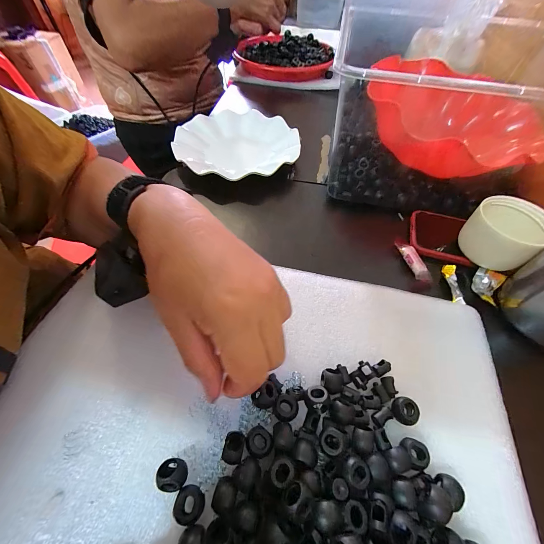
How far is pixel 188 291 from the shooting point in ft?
0.463

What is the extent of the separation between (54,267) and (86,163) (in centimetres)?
13.6

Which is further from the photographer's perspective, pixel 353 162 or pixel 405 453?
pixel 353 162

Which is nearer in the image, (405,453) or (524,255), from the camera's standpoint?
(405,453)

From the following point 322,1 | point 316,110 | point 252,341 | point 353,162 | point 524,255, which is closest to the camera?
point 252,341

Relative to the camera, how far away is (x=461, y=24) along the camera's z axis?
0.449 meters

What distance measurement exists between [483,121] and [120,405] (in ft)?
1.853

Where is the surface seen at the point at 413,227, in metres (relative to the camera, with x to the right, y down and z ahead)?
(0.170, -0.054, 0.310)

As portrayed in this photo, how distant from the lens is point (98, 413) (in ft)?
0.601

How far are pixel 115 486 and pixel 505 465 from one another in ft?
0.841

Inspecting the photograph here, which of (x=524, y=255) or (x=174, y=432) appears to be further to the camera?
(x=524, y=255)

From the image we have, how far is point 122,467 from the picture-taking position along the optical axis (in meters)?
0.168

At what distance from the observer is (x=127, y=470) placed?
0.167 meters

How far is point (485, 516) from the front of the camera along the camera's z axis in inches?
6.26

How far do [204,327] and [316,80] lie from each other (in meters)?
0.594

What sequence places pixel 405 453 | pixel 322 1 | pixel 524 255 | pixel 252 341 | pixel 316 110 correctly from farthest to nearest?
pixel 322 1, pixel 316 110, pixel 524 255, pixel 405 453, pixel 252 341

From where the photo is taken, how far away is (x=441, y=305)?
0.799 ft

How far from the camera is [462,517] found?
15.9cm

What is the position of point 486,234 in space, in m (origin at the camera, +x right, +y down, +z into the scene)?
(0.208, -0.036, 0.250)

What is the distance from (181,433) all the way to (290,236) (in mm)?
251

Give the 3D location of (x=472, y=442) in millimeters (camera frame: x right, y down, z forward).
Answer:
(141, 120, 182)

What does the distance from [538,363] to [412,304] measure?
0.129 m

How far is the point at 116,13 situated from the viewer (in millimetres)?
384
